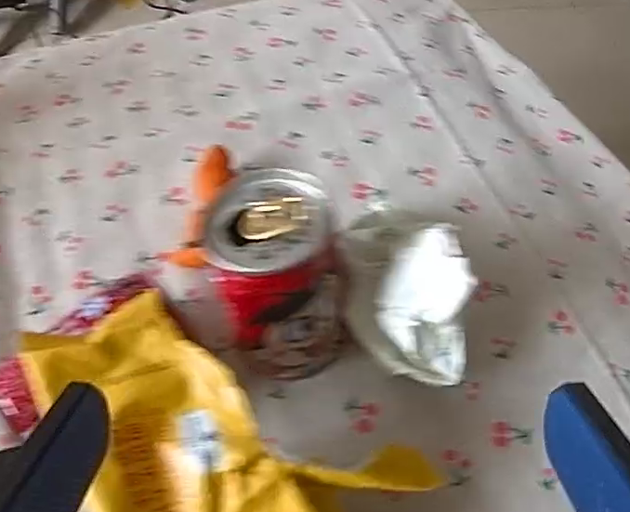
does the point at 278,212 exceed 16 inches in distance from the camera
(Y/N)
N
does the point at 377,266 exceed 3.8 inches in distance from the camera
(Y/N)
Y
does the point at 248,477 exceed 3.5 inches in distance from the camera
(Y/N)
Y
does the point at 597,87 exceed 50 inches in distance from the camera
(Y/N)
N
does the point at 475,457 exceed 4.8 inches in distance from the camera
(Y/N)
Y
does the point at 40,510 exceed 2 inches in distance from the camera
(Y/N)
Y
